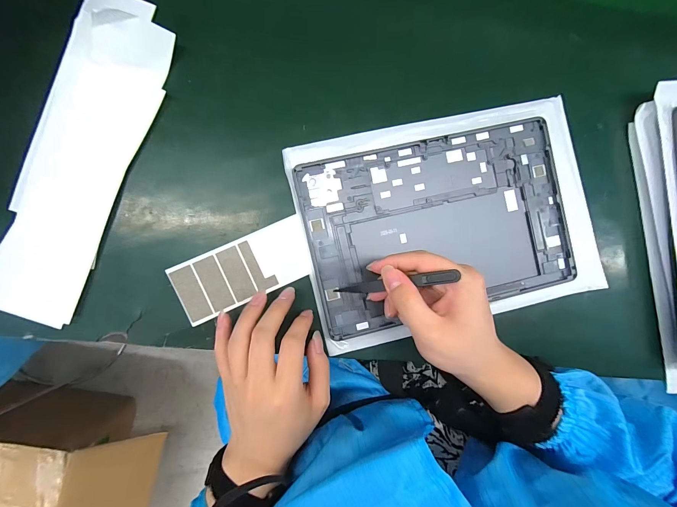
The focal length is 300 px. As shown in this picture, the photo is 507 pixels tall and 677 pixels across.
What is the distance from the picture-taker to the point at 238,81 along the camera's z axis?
286 millimetres

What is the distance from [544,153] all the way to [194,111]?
34.3 cm

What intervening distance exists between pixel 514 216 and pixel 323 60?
246 mm

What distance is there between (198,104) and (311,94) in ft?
0.349

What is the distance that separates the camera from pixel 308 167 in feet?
0.920

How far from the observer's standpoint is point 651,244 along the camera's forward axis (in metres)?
0.319

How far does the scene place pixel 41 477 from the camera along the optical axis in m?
0.661

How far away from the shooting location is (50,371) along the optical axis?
92.3 centimetres

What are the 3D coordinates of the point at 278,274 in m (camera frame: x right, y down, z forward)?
(-0.057, 0.020, 0.285)

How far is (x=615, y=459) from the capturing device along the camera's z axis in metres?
0.232

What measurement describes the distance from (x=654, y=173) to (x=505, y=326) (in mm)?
219

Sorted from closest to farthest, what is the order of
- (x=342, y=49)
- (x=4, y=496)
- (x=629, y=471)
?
(x=629, y=471), (x=342, y=49), (x=4, y=496)

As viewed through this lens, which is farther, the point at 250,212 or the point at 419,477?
the point at 250,212

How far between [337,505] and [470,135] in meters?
0.328

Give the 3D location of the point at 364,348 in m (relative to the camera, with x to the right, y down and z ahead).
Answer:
(0.025, 0.091, 0.291)

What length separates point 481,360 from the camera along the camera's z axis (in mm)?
223

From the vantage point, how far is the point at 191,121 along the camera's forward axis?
0.278 m

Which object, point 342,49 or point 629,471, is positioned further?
point 342,49

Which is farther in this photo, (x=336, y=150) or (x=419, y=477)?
(x=336, y=150)

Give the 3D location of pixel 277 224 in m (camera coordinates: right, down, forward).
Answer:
(-0.057, -0.027, 0.283)

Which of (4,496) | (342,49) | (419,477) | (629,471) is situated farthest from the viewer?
(4,496)

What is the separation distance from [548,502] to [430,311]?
13.3 centimetres

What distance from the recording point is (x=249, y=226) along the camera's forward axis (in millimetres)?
283
